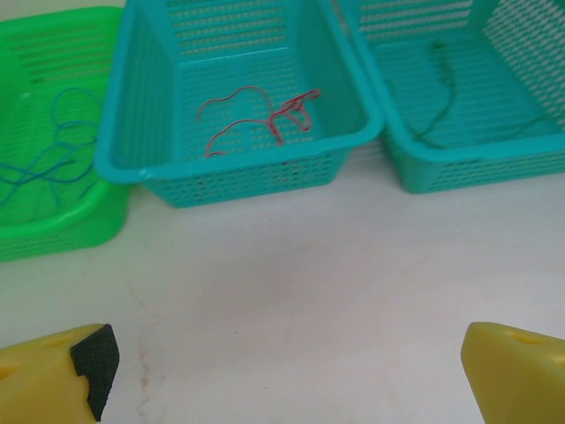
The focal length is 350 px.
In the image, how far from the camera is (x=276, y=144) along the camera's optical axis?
1.440 ft

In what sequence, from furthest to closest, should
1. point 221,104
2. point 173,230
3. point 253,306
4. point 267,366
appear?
point 221,104
point 173,230
point 253,306
point 267,366

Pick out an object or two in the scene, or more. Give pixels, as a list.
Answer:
- red cable (275, 114)
- blue cable (44, 159)
- dark green cable (453, 90)

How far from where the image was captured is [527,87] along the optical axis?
0.442 metres

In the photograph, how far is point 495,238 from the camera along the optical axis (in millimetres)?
348

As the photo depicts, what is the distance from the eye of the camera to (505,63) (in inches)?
18.68

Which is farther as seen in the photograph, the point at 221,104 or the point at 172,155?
the point at 221,104

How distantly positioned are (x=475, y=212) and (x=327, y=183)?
6.33 inches

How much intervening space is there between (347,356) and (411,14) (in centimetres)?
48.5

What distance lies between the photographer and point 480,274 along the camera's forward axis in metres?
0.330

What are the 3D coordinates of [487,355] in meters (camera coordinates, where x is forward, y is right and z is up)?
(0.084, 0.050, -0.035)

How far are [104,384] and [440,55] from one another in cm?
57.2

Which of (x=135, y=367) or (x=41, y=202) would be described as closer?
(x=135, y=367)

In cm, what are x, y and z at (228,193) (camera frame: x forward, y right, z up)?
(37.0, -5.8, 2.0)

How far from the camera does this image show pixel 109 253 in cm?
37.7

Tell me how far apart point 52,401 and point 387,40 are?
58.5 cm

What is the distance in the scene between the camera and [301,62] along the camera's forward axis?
51.4 centimetres

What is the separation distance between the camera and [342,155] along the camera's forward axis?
343mm
